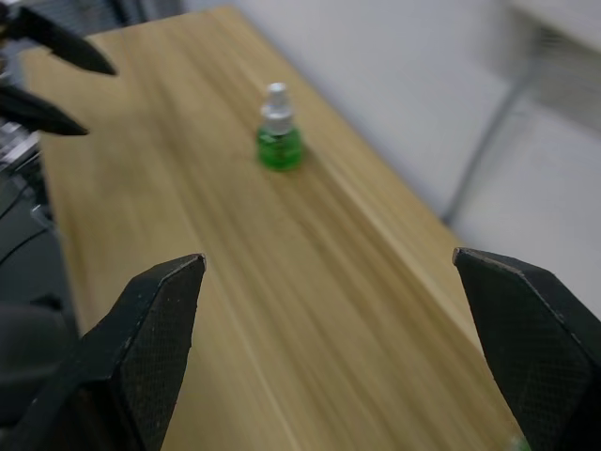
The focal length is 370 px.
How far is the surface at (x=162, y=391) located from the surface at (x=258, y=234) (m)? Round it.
~0.25 m.

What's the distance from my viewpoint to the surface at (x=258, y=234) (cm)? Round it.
~32 cm.

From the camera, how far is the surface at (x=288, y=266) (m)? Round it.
~0.30 m.

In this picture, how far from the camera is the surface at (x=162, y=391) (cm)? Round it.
~7 cm.

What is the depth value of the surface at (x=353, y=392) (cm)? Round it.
~25 cm.

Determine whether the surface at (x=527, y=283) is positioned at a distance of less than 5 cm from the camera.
No.

